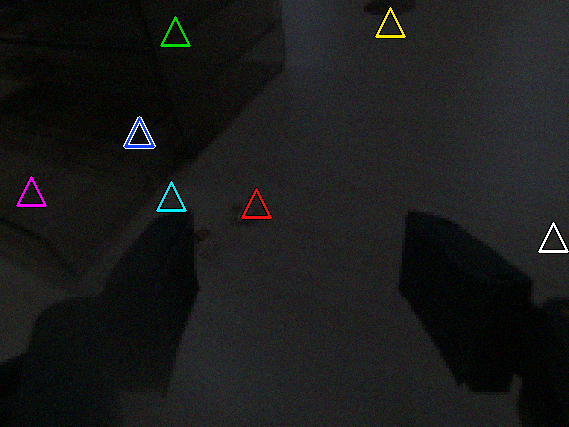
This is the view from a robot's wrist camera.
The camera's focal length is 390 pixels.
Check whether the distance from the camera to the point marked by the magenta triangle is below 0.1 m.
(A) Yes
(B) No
B
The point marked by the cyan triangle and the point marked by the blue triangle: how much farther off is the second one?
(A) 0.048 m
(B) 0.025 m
A
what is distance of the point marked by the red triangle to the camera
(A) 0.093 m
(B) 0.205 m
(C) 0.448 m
B
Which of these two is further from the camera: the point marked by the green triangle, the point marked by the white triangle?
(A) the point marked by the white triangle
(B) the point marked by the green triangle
B
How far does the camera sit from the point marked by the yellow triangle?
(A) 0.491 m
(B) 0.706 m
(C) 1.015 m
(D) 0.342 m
D
